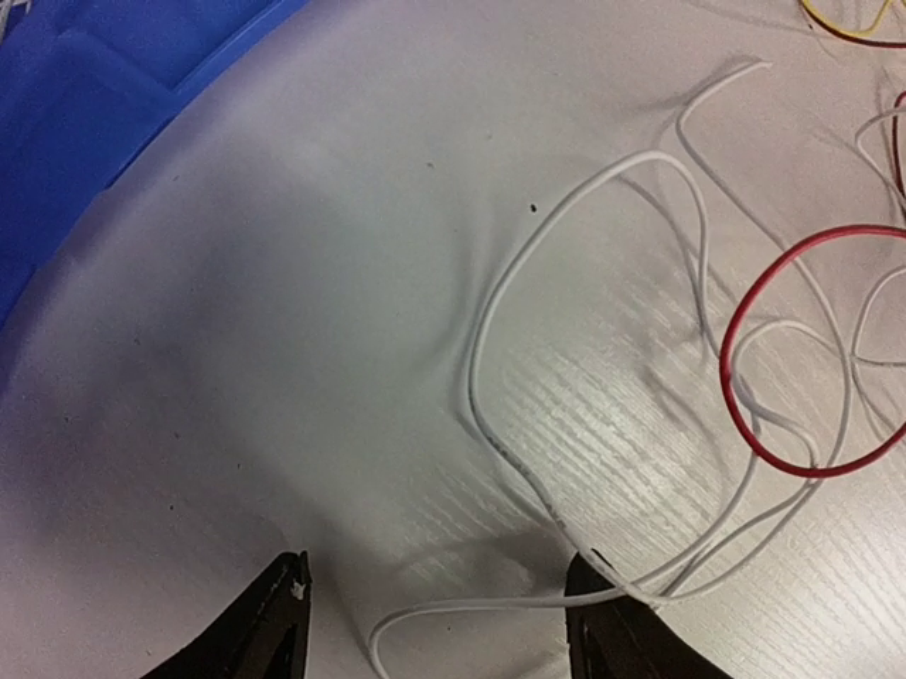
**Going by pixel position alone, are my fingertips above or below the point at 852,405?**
Below.

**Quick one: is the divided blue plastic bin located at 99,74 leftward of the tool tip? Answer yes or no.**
Yes.

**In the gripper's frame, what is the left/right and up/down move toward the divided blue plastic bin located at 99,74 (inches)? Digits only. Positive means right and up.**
-2.1, 4.0

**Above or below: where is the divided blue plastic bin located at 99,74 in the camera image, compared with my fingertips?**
Above.

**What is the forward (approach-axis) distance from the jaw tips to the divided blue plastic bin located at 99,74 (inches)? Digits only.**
0.2

